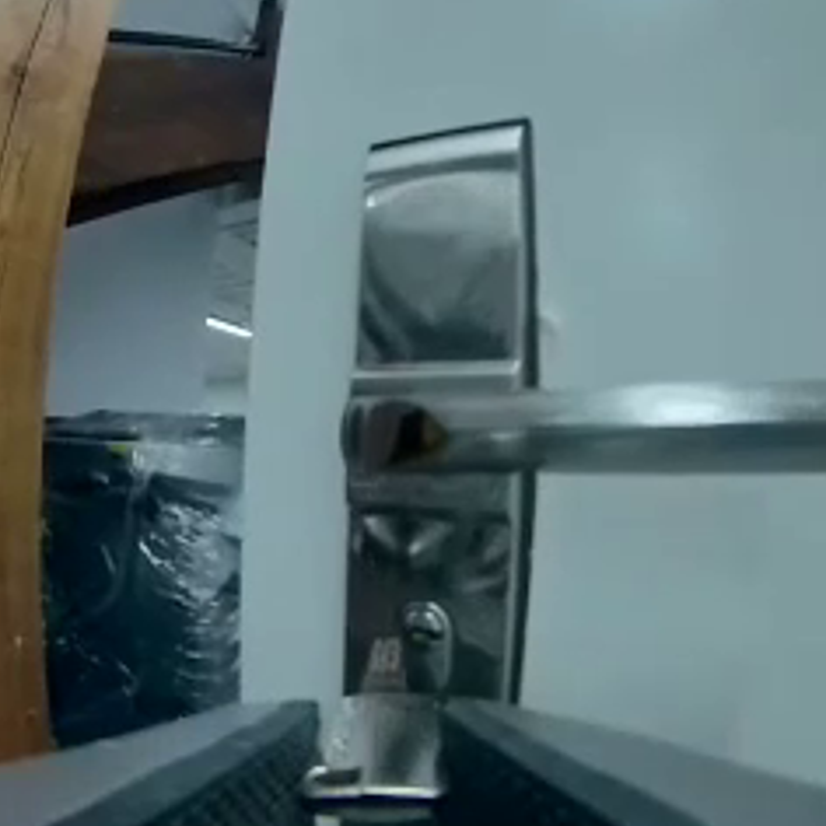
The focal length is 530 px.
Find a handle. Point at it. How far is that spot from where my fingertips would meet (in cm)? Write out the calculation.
Where the fingertips would meet: at (349, 685), depth ~ 10.7 cm
Handle: at (792, 428), depth ~ 8.7 cm
Forward = object depth - fingertip depth = 8.7 - 10.7 = -2.0 cm
Right of the fingertips ~ 8.6 cm
Down from the fingertips ~ -5.5 cm
Total distance = sqrt(forward**2 + right**2 + down**2) = sqrt((-2.0)**2 + 8.6**2 + (-5.5)**2) = 10.4 cm
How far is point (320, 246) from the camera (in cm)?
21.8
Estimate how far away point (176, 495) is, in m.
0.794
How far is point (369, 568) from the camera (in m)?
0.196
